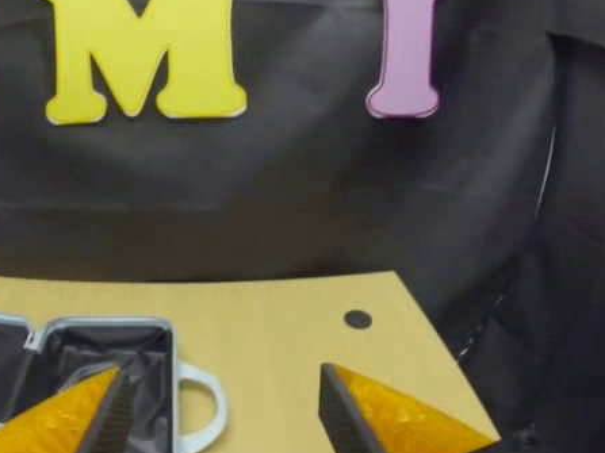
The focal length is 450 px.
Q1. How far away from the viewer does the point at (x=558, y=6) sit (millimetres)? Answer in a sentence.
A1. The estimated depth of the point at (x=558, y=6) from the camera is 718 millimetres.

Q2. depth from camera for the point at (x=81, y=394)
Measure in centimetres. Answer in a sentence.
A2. The point at (x=81, y=394) appears at a camera distance of 11.4 centimetres.

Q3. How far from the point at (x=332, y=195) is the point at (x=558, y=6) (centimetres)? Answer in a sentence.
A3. distance from the point at (x=558, y=6) to the point at (x=332, y=195) is roughly 74.2 centimetres

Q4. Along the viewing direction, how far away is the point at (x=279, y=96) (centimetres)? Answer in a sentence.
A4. Measured from the camera, the point at (x=279, y=96) is 68.0 centimetres away.

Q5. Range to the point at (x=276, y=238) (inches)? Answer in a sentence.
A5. From the lens, the point at (x=276, y=238) is about 32.4 inches away.

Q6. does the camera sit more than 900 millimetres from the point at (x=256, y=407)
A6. no

